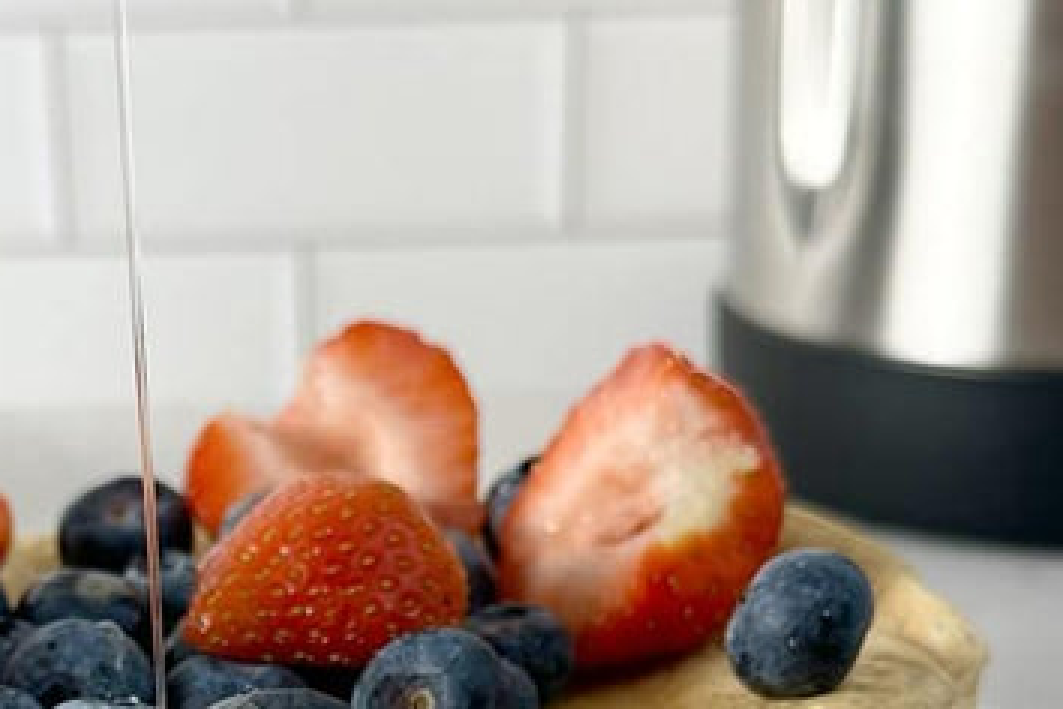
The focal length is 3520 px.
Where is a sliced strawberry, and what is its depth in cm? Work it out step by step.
Position in the image: (647, 512)
Edge pixels: (575, 659), (713, 377)
Span in pixels = sqrt((713 - 575)^2 + (659 - 377)^2) = 314 px
True span: about 3.3 cm
Depth = focal length * true span / span in pixels = 3520 * 3.3 / 314 = 37.0 cm
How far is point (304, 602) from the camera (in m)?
0.351
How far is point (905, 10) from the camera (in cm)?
48.9
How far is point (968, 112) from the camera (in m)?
0.487
